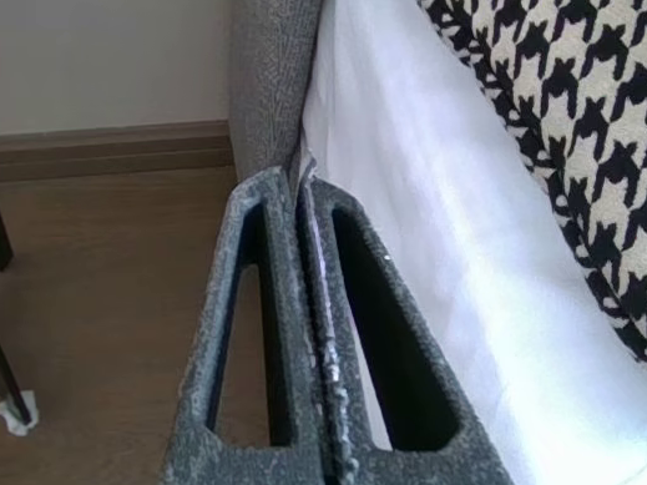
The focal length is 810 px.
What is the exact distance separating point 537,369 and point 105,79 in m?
0.725

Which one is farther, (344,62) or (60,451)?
(60,451)

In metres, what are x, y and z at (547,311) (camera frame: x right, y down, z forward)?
(0.078, 0.024, 0.297)

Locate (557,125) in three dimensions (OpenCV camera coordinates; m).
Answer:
(0.067, -0.034, 0.245)

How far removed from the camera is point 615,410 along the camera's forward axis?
28.4cm

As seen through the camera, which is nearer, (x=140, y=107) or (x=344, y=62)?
(x=344, y=62)

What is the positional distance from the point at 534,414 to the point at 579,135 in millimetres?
102

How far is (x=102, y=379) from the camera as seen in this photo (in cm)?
85.7

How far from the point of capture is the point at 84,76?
0.888 meters

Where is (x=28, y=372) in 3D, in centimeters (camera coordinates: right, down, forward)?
(-32.7, 14.4, 85.4)

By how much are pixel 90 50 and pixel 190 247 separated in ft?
0.865

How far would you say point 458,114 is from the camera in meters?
0.336

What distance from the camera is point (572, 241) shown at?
0.246 m

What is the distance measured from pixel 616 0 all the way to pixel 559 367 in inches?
4.93

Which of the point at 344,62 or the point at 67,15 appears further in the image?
the point at 67,15

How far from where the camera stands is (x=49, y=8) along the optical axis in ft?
2.637

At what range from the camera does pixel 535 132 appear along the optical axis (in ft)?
0.834

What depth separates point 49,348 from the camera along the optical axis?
0.873 meters

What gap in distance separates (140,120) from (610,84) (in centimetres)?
79.3

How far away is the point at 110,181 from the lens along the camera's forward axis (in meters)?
1.028

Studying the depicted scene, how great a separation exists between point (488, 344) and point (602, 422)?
4.5 centimetres
